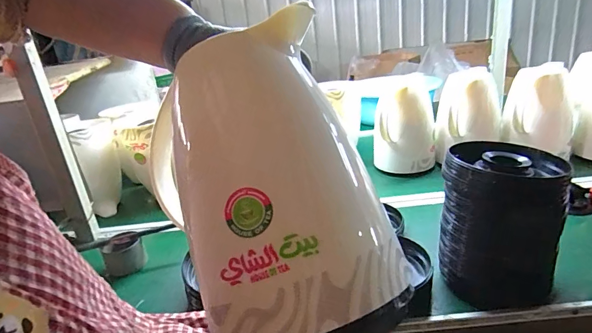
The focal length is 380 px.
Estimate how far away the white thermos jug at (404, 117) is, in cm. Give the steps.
Edges: (405, 75), (405, 174)
Physical span ≈ 26.6 cm
Span in pixels = 174 - 75 = 99 px
Distance from the camera = focal length * physical span / span in pixels = 380 * 26.6 / 99 = 102.1 cm
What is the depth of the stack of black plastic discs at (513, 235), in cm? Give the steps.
Edges: (504, 142), (504, 308)
Physical span ≈ 24.9 cm
Span in pixels = 308 - 142 = 166 px
Distance from the camera = focal length * physical span / span in pixels = 380 * 24.9 / 166 = 57.0 cm
